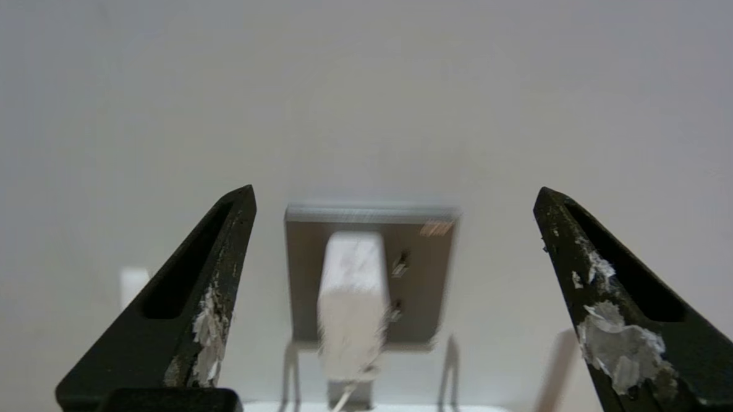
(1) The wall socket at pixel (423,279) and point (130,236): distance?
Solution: 6.4 inches
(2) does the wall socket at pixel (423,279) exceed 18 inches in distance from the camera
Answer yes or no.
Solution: No
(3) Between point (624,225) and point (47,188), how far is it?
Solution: 12.2 inches
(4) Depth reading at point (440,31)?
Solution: 7.2 inches
